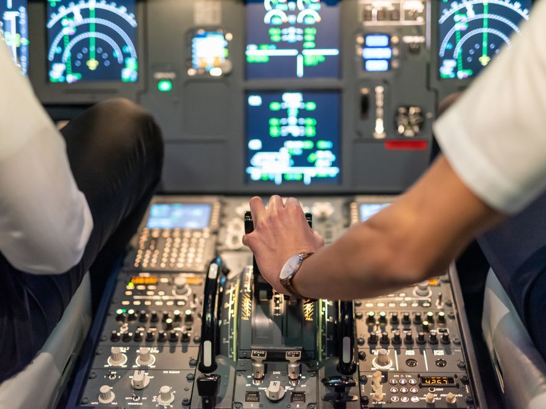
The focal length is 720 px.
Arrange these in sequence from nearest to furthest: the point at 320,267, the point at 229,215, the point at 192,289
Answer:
the point at 320,267 → the point at 192,289 → the point at 229,215

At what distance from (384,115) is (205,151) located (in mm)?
771

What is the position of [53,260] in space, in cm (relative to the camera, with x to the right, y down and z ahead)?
(-46, 12, 149)

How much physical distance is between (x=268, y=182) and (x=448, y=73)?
0.88 m

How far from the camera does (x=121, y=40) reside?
9.91 feet

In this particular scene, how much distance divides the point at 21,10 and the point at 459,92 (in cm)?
185

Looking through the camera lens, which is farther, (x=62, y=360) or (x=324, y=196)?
(x=324, y=196)

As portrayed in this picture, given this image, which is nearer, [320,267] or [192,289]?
[320,267]

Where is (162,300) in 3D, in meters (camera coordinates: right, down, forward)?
(-0.36, 0.31, 2.37)

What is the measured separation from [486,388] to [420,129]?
119 centimetres

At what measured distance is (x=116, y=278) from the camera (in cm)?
247

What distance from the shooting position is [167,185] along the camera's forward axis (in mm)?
3106

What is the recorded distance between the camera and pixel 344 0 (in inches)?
117

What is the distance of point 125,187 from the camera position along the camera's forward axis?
226 centimetres

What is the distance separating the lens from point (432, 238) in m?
1.07

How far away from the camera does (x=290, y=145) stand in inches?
120

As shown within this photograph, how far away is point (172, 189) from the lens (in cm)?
311

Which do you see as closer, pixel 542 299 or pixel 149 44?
pixel 542 299

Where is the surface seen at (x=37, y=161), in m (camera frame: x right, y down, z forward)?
(-0.44, -0.08, 1.34)

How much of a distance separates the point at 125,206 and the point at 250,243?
0.75 metres

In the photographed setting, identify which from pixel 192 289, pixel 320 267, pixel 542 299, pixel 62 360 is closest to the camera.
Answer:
pixel 320 267

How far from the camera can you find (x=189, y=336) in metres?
2.20

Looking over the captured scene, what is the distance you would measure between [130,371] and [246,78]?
4.63 feet
